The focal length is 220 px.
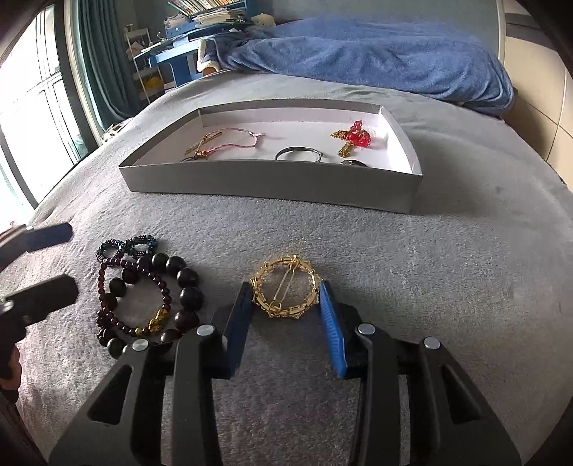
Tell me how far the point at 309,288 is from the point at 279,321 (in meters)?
0.026

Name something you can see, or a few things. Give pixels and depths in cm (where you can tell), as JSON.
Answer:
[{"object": "gold brooch", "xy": [285, 287], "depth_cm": 12.5}, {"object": "grey tray", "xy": [269, 183], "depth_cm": 16.4}, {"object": "grey bed cover", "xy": [448, 287], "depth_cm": 11.1}, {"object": "metal ring", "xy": [299, 154]}, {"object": "pink cord bracelet", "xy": [229, 142]}]

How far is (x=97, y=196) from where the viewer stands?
225mm

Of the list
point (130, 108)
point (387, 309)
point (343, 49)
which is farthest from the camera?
point (130, 108)

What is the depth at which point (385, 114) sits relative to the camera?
0.234 meters

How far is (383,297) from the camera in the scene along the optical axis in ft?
0.377

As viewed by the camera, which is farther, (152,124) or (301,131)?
(152,124)

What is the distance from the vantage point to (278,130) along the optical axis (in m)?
0.274

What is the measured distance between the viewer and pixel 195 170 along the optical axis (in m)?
0.167

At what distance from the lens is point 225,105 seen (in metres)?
0.296

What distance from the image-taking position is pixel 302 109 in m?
0.280

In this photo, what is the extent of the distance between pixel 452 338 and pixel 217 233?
17.3 centimetres

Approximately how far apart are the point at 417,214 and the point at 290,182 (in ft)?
0.348

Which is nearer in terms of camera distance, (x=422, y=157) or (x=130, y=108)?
(x=422, y=157)

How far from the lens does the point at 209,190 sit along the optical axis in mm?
183

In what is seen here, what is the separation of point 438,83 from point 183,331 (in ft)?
3.040

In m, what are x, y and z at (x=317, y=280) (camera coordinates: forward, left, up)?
(0.122, -0.019, -0.026)

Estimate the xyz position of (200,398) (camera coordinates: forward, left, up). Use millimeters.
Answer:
(46, 23, -46)
